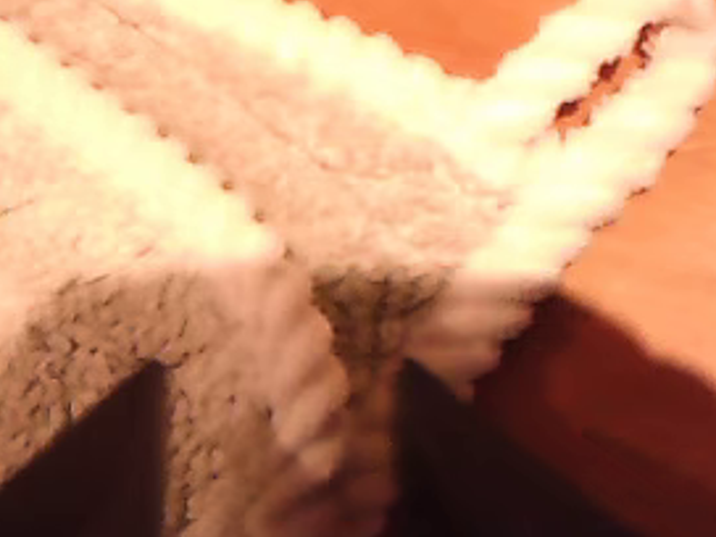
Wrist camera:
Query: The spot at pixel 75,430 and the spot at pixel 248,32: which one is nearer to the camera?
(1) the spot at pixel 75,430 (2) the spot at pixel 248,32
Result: 1
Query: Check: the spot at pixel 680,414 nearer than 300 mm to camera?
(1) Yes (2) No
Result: 1
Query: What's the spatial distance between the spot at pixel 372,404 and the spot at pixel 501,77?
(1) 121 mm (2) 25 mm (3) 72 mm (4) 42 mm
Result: 4
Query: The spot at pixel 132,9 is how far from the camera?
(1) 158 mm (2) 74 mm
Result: 1
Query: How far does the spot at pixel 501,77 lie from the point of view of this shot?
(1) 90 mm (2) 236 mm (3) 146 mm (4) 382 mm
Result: 3
